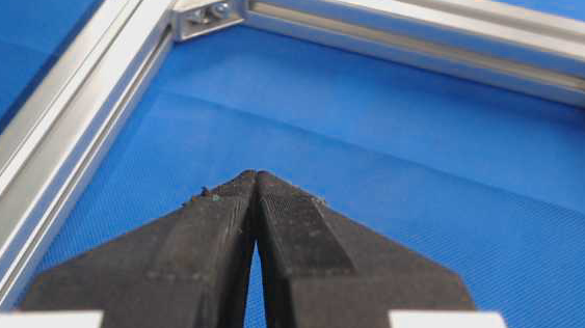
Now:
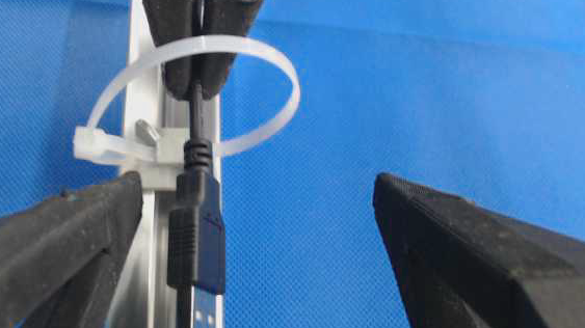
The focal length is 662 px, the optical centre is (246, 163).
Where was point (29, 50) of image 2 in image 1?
[576, 264]
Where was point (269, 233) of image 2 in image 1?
out of view
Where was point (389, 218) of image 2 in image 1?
on the gripper
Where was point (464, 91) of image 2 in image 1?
out of view
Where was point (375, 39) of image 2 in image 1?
out of view
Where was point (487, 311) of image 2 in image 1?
on the gripper
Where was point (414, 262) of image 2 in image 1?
on the gripper
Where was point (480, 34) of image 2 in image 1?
out of view
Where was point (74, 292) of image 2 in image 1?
on the gripper
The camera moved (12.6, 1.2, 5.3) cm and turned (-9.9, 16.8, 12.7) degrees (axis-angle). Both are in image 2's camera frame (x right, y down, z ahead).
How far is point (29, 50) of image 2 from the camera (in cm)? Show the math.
Match in image 1: (576, 264)
Lens distortion: small
Without the rotation = (576, 264) rotated by (9.9, -16.8, -12.7) degrees = (360, 98)
Disparity in x = 360 − 29 = 331 px
Pixels from centre = 360 − 246 = 114 px
Depth = (focal length × move right − pixels from centre × move ahead) ÷ disparity = (662 × 12.6 − 114 × 5.3) ÷ 331 = (8341.2 − 604.2) ÷ 331 = 7737 ÷ 331 = 23.4 cm
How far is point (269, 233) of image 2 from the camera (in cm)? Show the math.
Match in image 1: out of view, so can't triangulate
Depth by eye ≈ 21.0 cm
